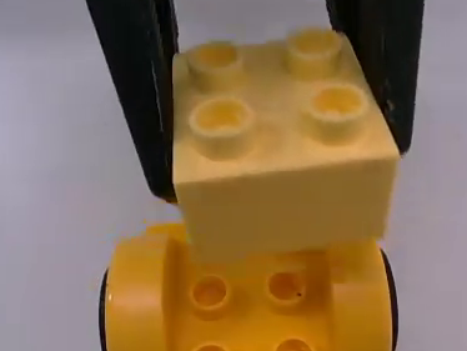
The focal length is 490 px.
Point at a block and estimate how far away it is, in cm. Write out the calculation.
Position in the image: (286, 156)
Endpoints: (174, 158), (387, 128)
Size in the image = √((387 − 174)² + (158 − 128)²) = 215 px
Real size ≈ 3.1 cm
Distance = focal length × real size / size in the image = 490 × 3.1 / 215 = 7.1 cm
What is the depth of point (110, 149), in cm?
16.7
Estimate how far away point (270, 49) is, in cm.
8.3
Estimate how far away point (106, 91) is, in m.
0.19
